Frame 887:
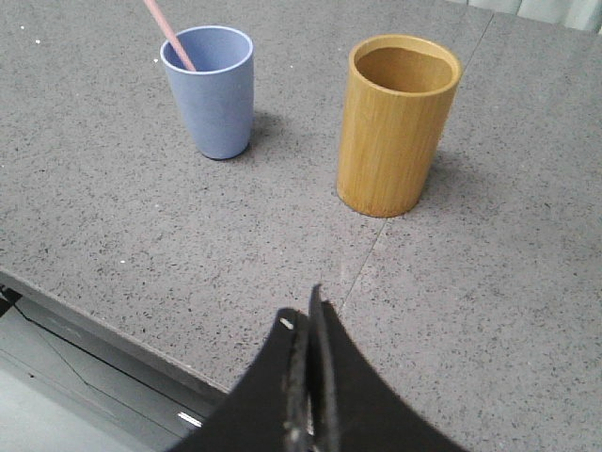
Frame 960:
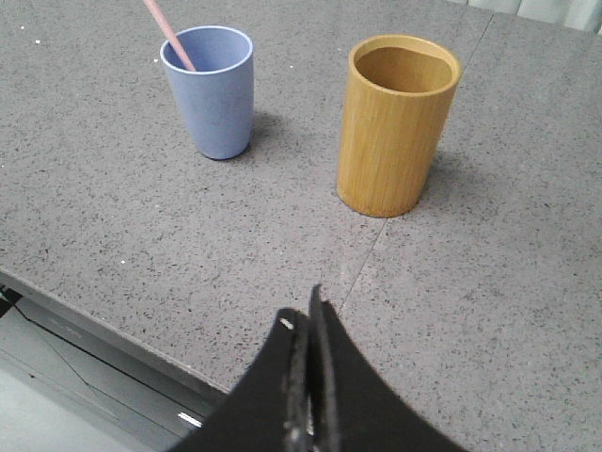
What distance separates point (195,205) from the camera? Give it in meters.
0.424 metres
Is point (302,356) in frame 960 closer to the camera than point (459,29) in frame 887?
yes
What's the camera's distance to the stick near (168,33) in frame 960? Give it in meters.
0.401 metres
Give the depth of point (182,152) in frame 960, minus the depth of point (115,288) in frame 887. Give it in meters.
0.107 metres
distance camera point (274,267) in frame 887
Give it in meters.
0.379 metres
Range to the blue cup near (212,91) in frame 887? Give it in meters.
0.388 metres
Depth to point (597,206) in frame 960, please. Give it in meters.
0.427 metres
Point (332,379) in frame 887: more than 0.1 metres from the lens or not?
no
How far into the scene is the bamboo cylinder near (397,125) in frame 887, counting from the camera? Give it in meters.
0.335 metres
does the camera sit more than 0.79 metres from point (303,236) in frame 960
no
